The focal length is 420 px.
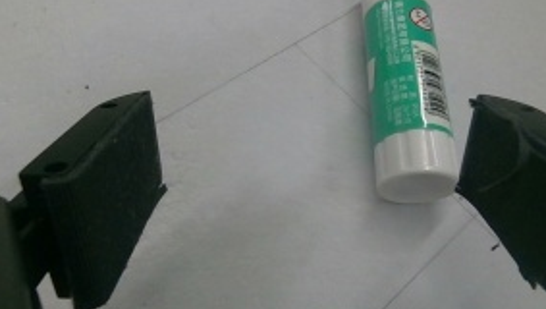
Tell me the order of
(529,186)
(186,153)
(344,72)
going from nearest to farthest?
(529,186)
(186,153)
(344,72)

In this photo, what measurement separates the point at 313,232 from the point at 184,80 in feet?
0.239

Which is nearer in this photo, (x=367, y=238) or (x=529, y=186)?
(x=529, y=186)

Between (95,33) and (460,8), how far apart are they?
0.507 feet

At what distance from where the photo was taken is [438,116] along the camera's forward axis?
0.413ft

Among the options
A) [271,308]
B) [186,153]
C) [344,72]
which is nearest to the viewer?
[271,308]

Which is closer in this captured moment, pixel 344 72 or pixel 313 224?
pixel 313 224

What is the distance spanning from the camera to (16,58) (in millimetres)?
154

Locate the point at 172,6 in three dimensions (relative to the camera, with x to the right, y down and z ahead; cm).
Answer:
(-4.1, -6.0, 17.2)

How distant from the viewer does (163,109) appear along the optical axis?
0.149 m

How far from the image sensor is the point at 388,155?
0.125 metres

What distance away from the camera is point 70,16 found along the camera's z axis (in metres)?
0.165

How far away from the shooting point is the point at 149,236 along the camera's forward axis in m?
0.127

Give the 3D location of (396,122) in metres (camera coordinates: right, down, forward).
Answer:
(0.038, -0.010, 0.127)

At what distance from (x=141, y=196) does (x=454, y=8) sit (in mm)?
160

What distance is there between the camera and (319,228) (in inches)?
5.21

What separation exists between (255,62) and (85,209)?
103mm

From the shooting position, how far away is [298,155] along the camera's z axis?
14.4 centimetres

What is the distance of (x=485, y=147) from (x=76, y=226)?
8.6cm

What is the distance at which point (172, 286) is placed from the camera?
121 mm

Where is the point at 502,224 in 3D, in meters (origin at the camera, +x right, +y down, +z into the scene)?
(0.050, 0.015, 0.090)

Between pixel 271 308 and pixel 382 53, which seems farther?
pixel 382 53

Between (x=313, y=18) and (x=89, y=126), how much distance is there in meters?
0.117
